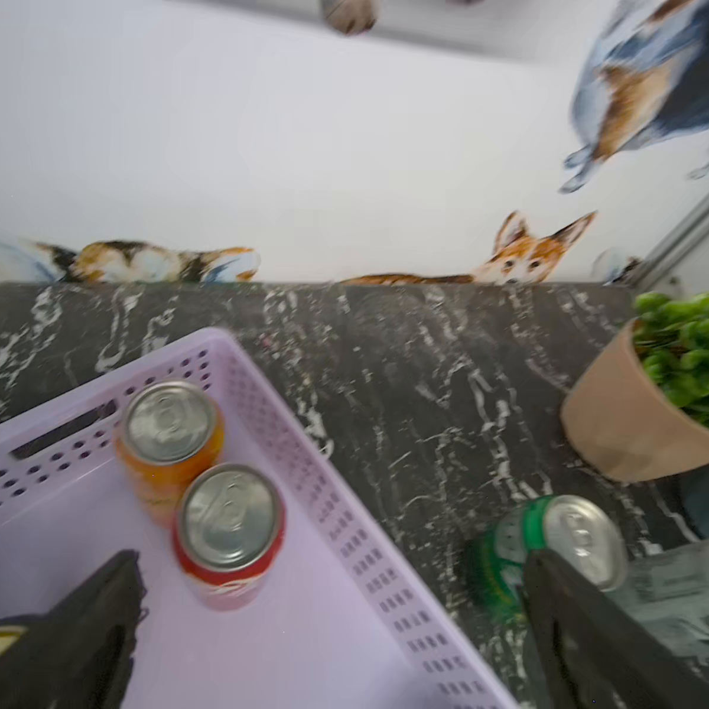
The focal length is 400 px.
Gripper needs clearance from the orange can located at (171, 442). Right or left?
right
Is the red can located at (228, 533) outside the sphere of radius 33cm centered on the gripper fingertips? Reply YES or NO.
NO
